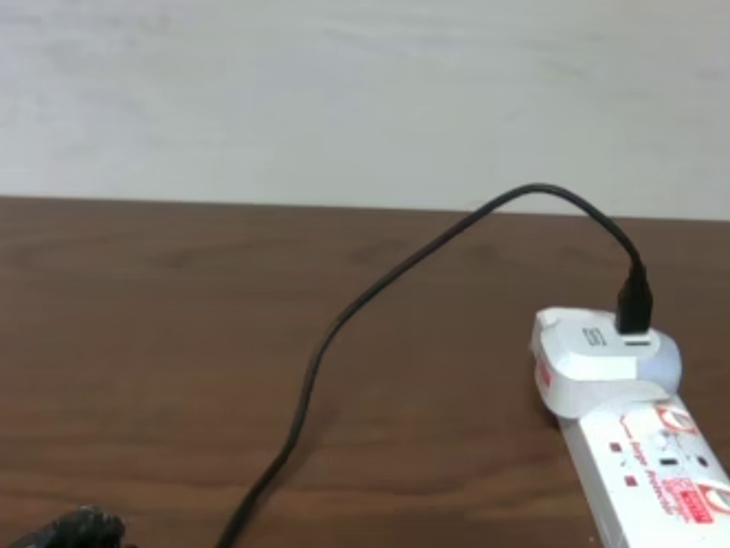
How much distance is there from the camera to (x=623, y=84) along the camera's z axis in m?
0.581

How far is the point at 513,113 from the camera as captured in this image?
594 mm

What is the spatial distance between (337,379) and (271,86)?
280 millimetres

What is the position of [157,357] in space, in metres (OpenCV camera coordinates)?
(-0.118, 0.049, 0.430)

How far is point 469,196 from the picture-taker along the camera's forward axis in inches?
24.75

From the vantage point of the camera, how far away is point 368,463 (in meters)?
0.348

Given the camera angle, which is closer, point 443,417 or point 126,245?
point 443,417

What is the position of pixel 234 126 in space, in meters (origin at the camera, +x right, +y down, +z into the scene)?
(-0.103, -0.119, 0.603)

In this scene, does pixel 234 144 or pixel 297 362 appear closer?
pixel 297 362

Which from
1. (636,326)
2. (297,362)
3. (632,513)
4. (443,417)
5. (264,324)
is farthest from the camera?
(264,324)

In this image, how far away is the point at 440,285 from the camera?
511mm

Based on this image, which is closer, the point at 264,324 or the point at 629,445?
the point at 629,445

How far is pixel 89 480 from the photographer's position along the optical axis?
34.0 centimetres

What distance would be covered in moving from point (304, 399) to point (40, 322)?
186mm

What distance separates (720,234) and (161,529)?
518 mm

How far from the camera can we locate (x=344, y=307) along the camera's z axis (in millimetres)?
482

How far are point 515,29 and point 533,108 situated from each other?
0.215ft

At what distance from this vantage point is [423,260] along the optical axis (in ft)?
1.783

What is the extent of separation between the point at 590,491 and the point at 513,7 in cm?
39.2

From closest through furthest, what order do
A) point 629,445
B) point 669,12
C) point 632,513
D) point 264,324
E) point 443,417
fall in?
point 632,513 < point 629,445 < point 443,417 < point 264,324 < point 669,12

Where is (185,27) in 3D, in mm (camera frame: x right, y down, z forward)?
(-132, -185, 569)

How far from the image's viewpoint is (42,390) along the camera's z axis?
40.2 cm

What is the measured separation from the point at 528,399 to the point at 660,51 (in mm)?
344
